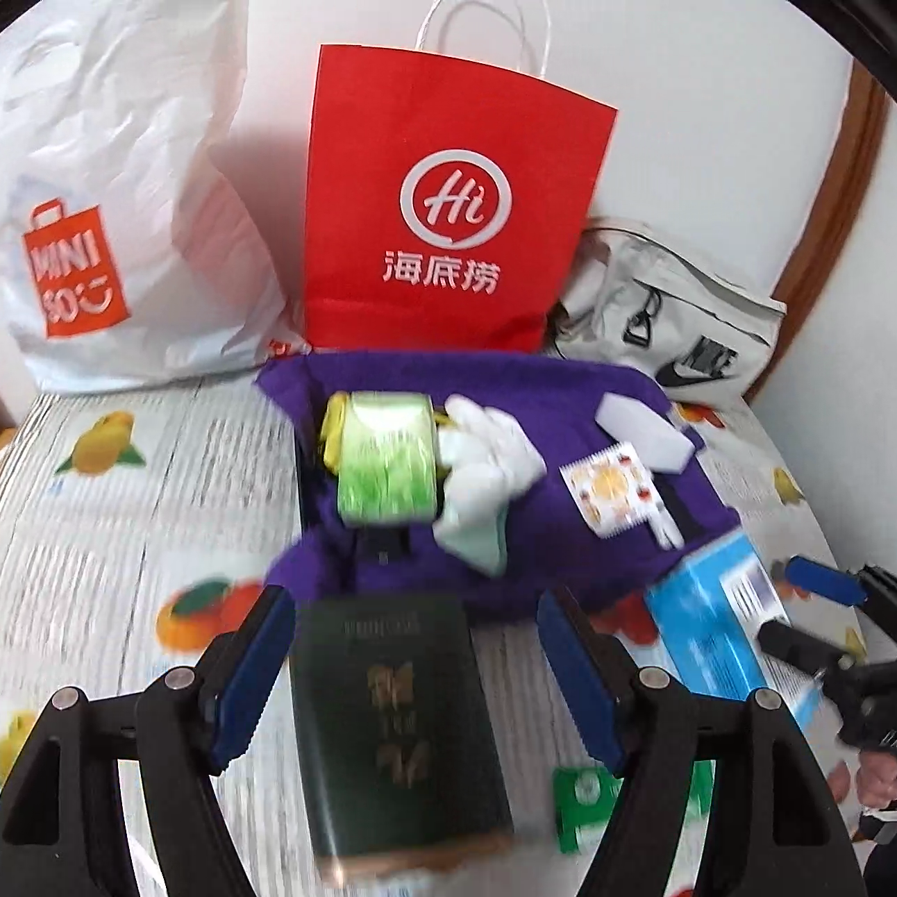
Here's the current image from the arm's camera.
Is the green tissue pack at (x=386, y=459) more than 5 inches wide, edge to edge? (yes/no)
no
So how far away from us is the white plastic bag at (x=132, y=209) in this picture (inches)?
It's roughly 6.7 inches from the lens.
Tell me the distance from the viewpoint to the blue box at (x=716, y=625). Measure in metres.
Around 0.202 metres.
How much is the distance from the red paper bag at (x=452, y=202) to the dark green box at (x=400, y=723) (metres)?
About 0.332 metres.
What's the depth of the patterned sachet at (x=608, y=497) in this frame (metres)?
0.301 metres or so.
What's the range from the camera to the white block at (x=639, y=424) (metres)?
Maybe 0.323 metres.
